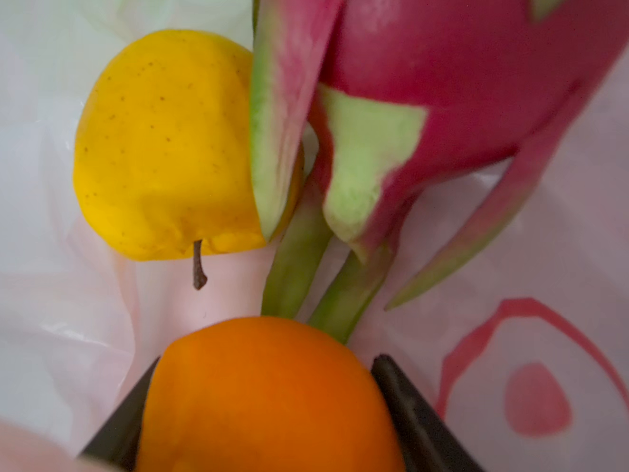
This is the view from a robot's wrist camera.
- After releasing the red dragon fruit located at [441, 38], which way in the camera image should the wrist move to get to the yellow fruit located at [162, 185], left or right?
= left
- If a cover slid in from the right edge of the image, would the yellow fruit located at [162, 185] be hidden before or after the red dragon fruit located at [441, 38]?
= after
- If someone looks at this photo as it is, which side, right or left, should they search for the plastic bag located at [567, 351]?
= right
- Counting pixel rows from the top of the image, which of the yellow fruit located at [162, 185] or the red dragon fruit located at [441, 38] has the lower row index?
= the red dragon fruit
